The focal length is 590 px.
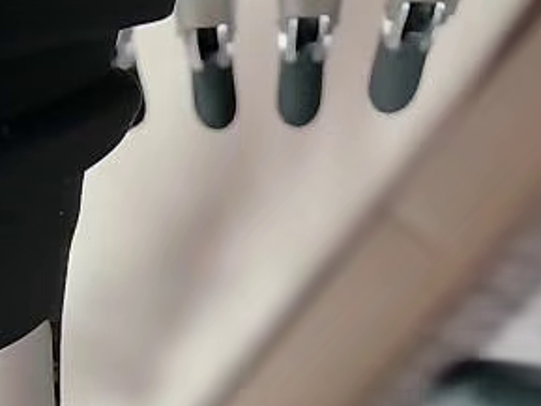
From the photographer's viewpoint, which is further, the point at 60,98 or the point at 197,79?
the point at 197,79

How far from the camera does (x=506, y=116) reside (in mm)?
403

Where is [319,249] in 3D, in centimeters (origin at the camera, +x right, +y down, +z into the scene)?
(3.1, 3.0, 37.4)

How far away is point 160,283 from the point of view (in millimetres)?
328

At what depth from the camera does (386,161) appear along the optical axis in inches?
14.54

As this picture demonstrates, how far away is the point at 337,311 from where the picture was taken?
401 mm

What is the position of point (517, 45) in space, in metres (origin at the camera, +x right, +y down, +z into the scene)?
(0.154, -0.097, 0.402)

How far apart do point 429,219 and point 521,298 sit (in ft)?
0.83

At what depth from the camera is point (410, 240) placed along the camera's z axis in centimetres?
40.3

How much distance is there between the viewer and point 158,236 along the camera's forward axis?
314 mm

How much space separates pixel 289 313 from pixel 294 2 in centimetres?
27.2

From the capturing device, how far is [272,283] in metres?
0.37

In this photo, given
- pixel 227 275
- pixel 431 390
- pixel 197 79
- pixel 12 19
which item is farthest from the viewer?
pixel 431 390

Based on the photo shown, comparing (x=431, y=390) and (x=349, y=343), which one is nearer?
(x=349, y=343)

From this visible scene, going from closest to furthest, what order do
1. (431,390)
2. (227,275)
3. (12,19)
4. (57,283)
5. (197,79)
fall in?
(12,19) → (57,283) → (197,79) → (227,275) → (431,390)

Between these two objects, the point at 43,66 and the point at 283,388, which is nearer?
the point at 43,66

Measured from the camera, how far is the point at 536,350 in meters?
0.58

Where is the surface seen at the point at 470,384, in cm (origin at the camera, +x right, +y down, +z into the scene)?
(19.6, 17.8, 58.4)

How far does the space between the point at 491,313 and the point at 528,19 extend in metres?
0.31

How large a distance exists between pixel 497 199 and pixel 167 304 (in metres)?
0.23

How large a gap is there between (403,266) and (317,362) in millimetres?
87

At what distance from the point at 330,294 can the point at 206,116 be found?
0.817 feet

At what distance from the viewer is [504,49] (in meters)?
0.40
